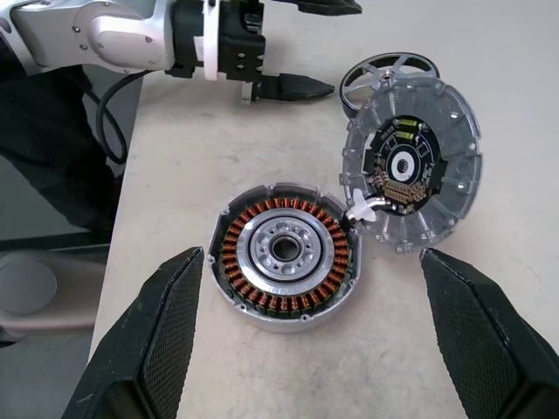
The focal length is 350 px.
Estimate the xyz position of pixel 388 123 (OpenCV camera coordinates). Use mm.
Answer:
(59, -45, 178)

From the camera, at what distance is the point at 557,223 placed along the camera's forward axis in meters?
0.238

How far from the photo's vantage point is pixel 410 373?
0.599ft

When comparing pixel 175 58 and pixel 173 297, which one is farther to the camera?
pixel 175 58

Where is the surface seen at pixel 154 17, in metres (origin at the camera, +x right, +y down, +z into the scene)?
(-0.080, -0.128, 0.225)

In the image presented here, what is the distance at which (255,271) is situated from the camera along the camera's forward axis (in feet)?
0.620

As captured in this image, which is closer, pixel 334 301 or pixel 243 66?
pixel 334 301

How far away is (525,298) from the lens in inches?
8.10

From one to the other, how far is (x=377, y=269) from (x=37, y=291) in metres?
0.323

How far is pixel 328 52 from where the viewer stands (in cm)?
36.5

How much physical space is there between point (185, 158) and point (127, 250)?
0.088 meters

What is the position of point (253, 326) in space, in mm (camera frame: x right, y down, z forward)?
(-12, 68, 199)

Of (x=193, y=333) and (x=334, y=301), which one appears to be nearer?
(x=193, y=333)

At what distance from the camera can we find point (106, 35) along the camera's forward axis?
0.226 metres

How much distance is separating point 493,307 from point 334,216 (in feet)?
0.452

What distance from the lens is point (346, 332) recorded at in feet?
0.643

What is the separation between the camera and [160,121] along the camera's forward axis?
30.4 centimetres

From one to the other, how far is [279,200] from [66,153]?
0.742 meters

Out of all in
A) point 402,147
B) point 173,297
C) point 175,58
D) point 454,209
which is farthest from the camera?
point 175,58

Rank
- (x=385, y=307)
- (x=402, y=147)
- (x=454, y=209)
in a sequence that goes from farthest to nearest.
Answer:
(x=385, y=307)
(x=402, y=147)
(x=454, y=209)

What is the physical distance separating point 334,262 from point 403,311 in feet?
0.175

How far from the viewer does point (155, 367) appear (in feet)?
0.213

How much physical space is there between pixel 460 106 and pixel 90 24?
228mm
